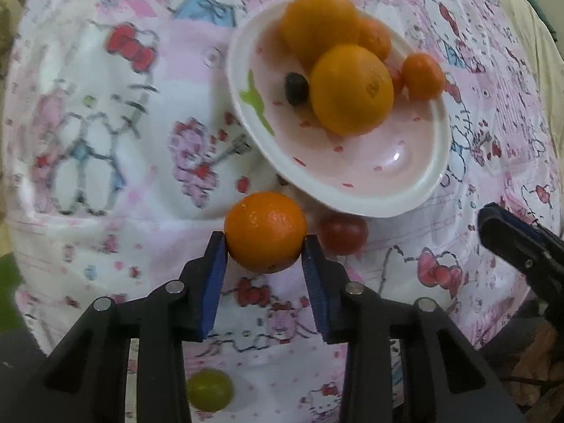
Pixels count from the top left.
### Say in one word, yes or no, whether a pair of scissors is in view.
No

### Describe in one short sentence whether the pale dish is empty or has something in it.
The dish has several round items in it, with part of its surface left bare.

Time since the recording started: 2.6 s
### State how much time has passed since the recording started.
2.6 s

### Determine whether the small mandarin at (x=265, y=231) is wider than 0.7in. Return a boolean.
True

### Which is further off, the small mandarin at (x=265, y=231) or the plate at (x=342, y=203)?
plate

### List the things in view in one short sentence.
There are black gripper fingers, several round orange fruits, a pale dish, a small red fruit, a small green fruit, a small dark item and a printed cloth.

